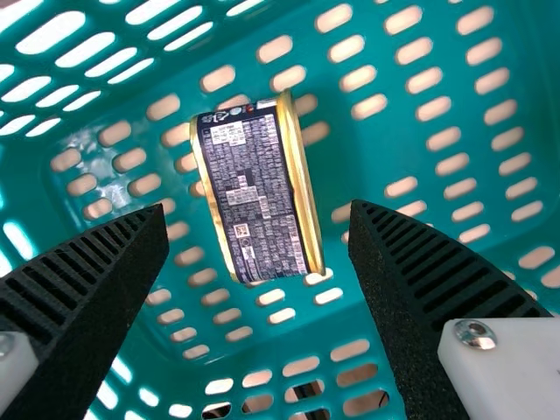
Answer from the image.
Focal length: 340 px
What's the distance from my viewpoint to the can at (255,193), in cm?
16.6 cm from the camera.
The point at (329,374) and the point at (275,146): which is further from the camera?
The point at (329,374) is more distant.
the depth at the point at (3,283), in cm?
Maybe 8.4 cm.
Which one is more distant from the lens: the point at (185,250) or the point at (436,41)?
That would be the point at (185,250).
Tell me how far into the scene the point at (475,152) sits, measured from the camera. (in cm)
21.6 cm from the camera.
